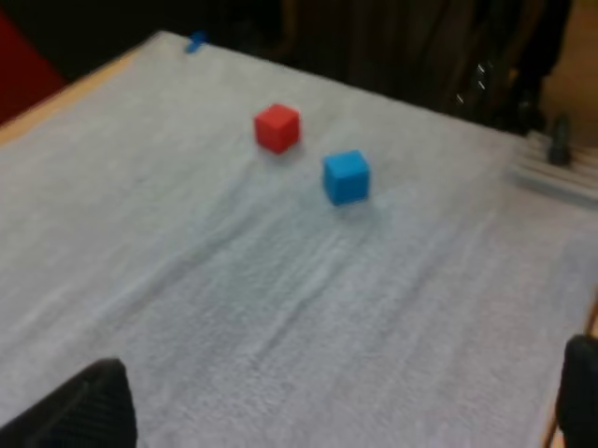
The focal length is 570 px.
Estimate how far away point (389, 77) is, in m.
1.66
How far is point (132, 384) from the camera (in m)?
0.45
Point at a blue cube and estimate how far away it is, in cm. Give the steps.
Position in the image: (346, 168)
Edges: (341, 153), (351, 202)
Size in pixels = sqrt((351 - 341)**2 + (202 - 153)**2) = 50 px
True size ~ 5.1 cm
Distance from the camera = focal length * true size / size in pixels = 570 * 5.1 / 50 = 58.1 cm
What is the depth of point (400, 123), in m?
0.68
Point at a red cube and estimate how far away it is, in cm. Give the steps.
Position in the image: (277, 123)
Edges: (277, 105), (277, 153)
Size in pixels = 153 - 105 = 48 px
True size ~ 5.7 cm
Distance from the camera = focal length * true size / size in pixels = 570 * 5.7 / 48 = 67.7 cm
